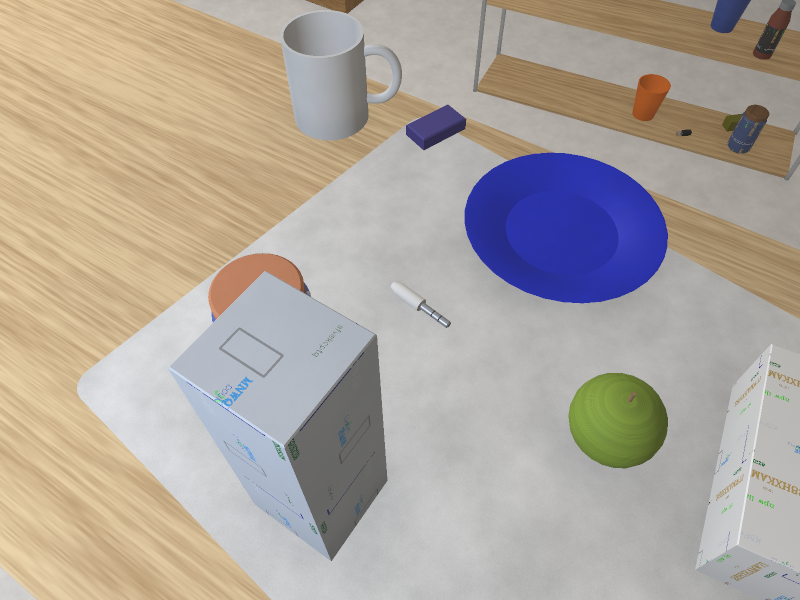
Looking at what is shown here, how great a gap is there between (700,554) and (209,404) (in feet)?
1.10

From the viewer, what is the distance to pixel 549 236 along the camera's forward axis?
576 mm

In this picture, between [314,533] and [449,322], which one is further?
[449,322]

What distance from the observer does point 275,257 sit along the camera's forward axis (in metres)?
0.40

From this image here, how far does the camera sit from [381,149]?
65.1cm

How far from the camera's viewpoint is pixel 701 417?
1.563 feet

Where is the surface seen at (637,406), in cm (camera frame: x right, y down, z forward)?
(15.7, 7.0, 41.6)

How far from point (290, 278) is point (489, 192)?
0.27m

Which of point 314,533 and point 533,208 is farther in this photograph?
point 533,208

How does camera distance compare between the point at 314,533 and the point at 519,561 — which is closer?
the point at 314,533

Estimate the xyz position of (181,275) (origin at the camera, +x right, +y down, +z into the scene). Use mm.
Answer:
(-194, -22, 559)

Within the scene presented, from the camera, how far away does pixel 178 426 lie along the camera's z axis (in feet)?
1.56

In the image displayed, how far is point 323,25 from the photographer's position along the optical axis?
63.7 cm

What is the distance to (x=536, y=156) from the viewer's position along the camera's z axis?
0.62 metres

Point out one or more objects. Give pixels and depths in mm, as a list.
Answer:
- block (435, 127): 646 mm
- mug (331, 78): 600 mm

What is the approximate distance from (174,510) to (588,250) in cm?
40.0

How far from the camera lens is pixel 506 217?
0.59 meters

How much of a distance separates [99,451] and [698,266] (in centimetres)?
51.7
